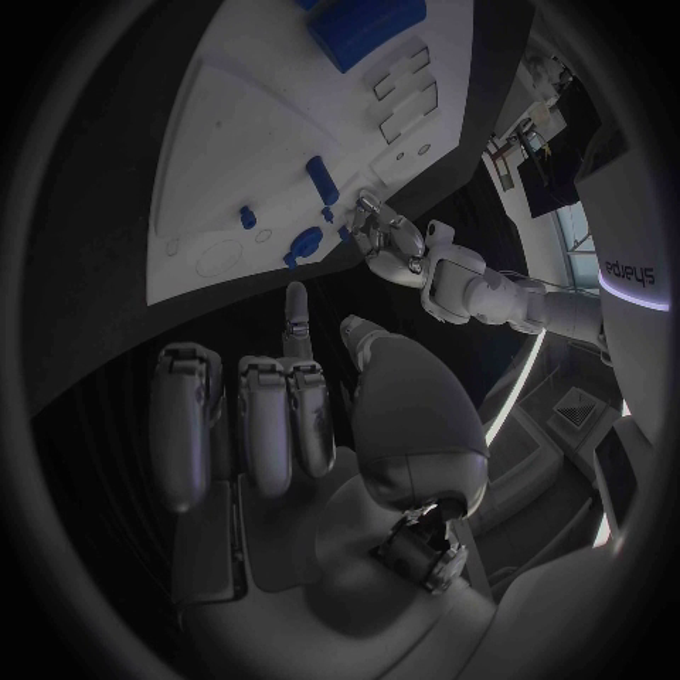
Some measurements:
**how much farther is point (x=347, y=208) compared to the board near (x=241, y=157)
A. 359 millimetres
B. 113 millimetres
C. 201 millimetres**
C

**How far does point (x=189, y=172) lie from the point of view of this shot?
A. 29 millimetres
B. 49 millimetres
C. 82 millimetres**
C

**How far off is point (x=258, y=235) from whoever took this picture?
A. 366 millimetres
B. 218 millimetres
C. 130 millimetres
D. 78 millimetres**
B

